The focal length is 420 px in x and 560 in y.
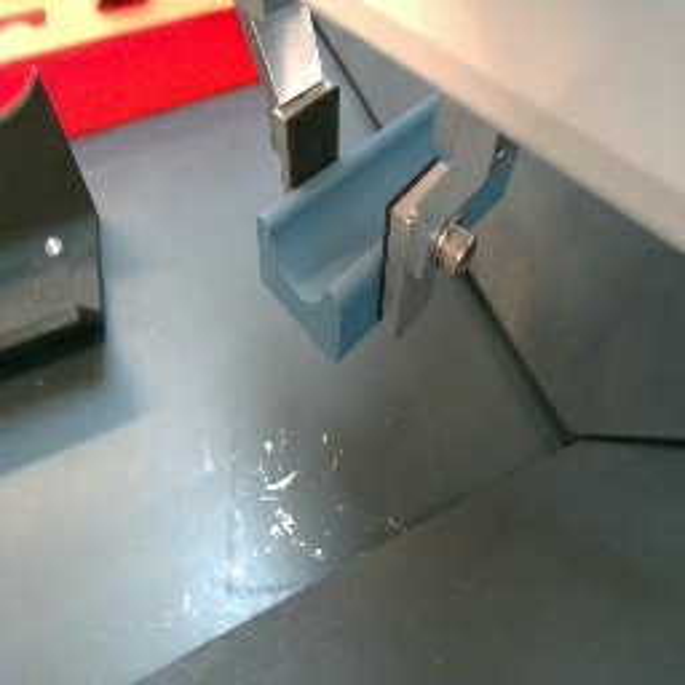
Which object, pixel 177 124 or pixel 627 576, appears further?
pixel 177 124

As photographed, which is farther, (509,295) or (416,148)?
(509,295)

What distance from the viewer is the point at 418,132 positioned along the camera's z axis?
6.72 inches

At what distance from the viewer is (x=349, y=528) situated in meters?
0.182

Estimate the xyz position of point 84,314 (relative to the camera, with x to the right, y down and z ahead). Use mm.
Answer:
(-123, -10, 204)

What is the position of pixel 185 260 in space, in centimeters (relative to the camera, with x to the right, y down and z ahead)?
(-9.2, -3.8, 25.9)

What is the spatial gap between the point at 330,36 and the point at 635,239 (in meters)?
0.302

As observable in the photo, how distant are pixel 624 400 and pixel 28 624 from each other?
0.257 m

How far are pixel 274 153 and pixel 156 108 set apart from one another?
4.27 inches

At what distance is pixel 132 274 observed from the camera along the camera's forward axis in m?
0.253

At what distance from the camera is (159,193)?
11.41 inches

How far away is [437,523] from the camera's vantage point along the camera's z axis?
0.169 m

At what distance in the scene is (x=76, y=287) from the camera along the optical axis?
23.9 cm

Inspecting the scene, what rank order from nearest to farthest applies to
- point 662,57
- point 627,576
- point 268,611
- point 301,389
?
point 662,57 < point 627,576 < point 268,611 < point 301,389

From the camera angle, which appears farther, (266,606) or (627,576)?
(266,606)

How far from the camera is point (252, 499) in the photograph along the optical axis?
189 mm

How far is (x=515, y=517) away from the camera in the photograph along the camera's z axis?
15.8 cm

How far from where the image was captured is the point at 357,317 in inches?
5.13

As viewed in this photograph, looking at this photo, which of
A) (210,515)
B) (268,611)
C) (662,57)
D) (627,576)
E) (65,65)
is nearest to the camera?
(662,57)

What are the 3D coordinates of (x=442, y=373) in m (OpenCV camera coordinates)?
(0.057, 0.012, 0.220)

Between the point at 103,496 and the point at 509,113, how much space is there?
0.198m

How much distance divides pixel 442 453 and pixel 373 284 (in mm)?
96

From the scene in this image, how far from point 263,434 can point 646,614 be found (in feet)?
0.497
